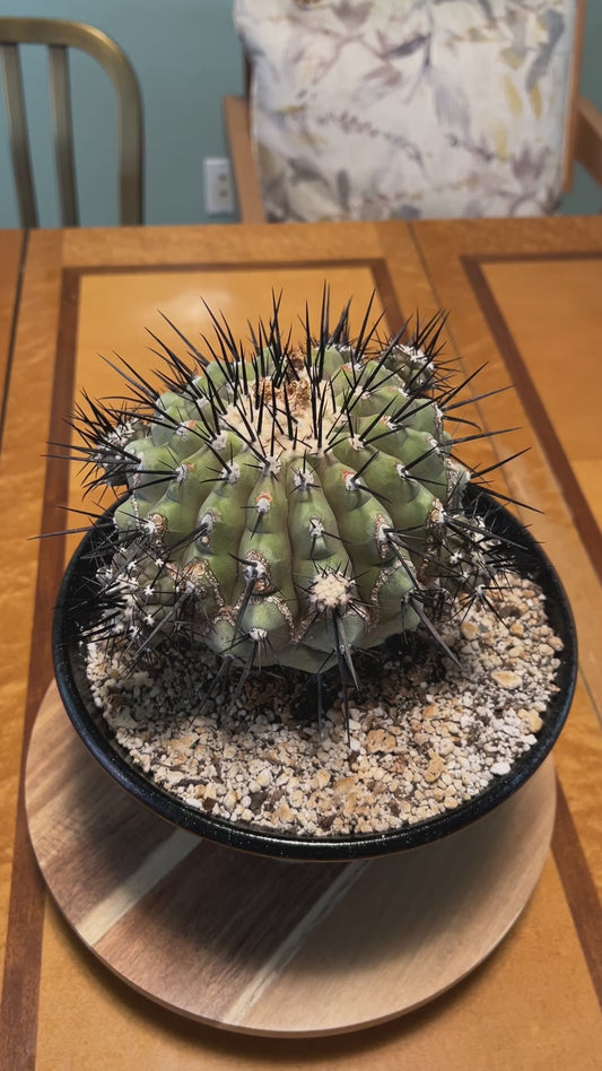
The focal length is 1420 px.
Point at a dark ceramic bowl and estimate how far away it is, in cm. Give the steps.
Position in the image: (310, 844)
Edges: (75, 726), (567, 704)
Size in the image = √((567 - 75)² + (726 - 704)²) = 492 px
Actual size ≈ 25.4 cm
Depth = focal length × actual size / size in the image = 1420 × 25.4 / 492 = 73.3 cm
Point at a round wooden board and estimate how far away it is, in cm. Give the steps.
Position in the image: (270, 907)
Edges: (44, 871), (500, 934)
Size in the image = √((500 - 44)² + (934 - 871)²) = 460 px
Actual size ≈ 25.1 cm
Depth = focal length × actual size / size in the image = 1420 × 25.1 / 460 = 77.5 cm
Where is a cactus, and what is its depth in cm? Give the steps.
Position in the image: (284, 496)
Edges: (114, 527), (463, 469)
Size in the image = √((463 - 114)² + (527 - 469)²) = 354 px
Actual size ≈ 17.4 cm
Depth = focal length × actual size / size in the image = 1420 × 17.4 / 354 = 69.8 cm
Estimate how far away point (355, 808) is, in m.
0.720
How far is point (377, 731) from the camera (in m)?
0.760
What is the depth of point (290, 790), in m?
0.730
